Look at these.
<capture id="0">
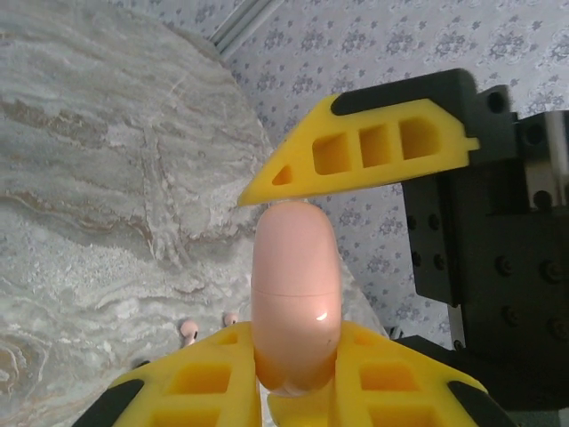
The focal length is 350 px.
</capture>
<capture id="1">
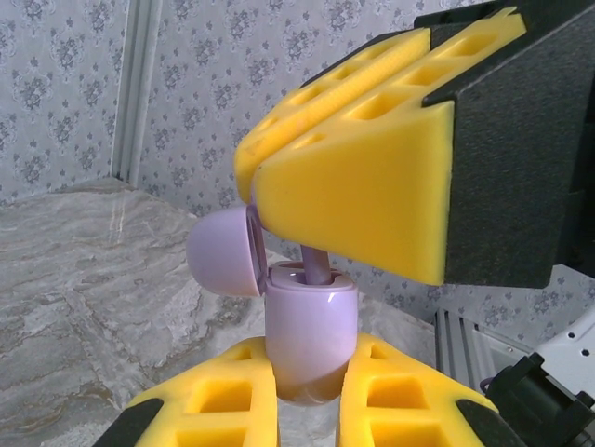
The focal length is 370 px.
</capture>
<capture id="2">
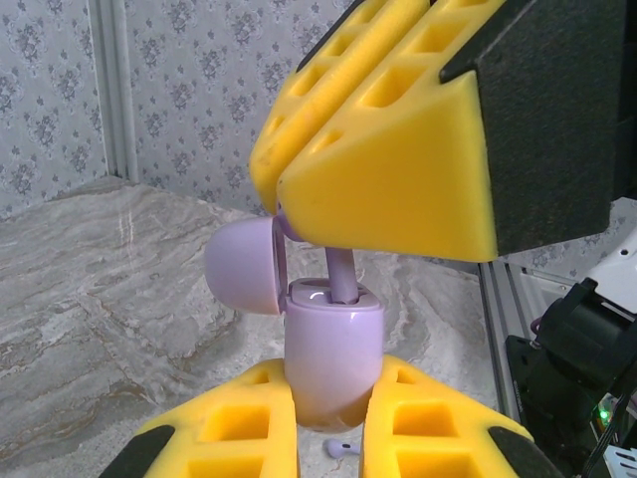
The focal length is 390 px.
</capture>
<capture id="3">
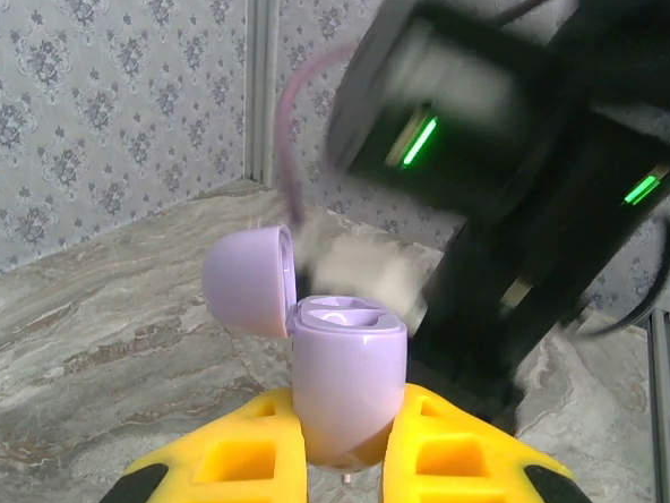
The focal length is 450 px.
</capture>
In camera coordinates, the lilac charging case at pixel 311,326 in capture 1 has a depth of 71 mm.
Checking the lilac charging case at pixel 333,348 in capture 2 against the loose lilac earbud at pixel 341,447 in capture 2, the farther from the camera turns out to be the loose lilac earbud.
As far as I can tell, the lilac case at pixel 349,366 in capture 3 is 68 mm from the camera.
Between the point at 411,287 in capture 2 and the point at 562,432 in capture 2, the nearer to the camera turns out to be the point at 562,432 in capture 2.
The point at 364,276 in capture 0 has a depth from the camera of 730 mm.
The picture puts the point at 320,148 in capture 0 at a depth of 102 mm.
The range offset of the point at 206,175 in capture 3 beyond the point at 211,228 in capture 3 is 128 mm.
